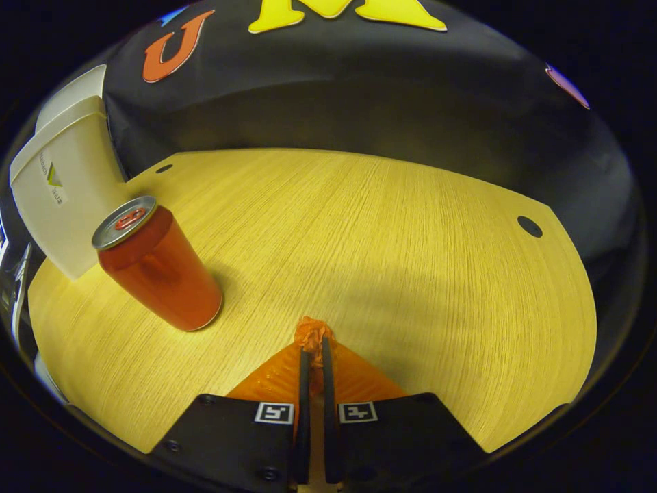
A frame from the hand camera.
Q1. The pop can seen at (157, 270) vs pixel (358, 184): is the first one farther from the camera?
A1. no

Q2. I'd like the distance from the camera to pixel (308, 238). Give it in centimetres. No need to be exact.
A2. roughly 23 centimetres

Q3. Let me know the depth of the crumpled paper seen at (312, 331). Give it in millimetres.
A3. roughly 139 millimetres

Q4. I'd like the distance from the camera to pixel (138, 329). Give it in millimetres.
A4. roughly 140 millimetres

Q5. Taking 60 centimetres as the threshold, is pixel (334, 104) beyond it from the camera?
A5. no

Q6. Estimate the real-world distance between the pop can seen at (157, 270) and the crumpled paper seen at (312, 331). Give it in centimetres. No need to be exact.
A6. roughly 11 centimetres

